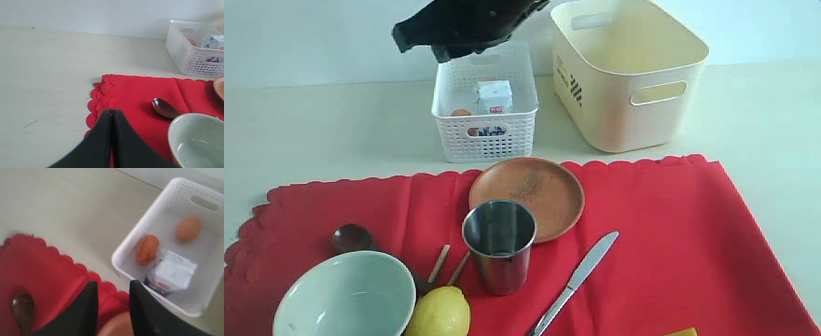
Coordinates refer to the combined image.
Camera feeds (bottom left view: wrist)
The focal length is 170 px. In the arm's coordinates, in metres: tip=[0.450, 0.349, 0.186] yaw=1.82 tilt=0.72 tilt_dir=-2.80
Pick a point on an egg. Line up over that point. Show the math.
Egg: pixel (189, 229)
Going straight down, the gripper lands at: (118, 304)
Error right in the picture ≈ 0.139 m
Error up in the picture ≈ 0.142 m
Picture right, in the arm's axes = (cos(yaw), sin(yaw)) = (cos(1.82), sin(1.82)) = (-0.247, 0.969)
Picture up, in the arm's axes = (-sin(yaw), cos(yaw)) = (-0.969, -0.247)
Move = error right × picture right + error up × picture up = 0.139 × (-0.247, 0.969) + 0.142 × (-0.969, -0.247) = (-0.172, 0.100) m
Goal = tip + move = (0.450, 0.349) + (-0.172, 0.100) = (0.278, 0.449) m
Distance to move = √((-0.172)² + 0.100²) = 0.199 m
Lined up before moving (within 0.02 m)? 0.199 ≥ 0.02, so no
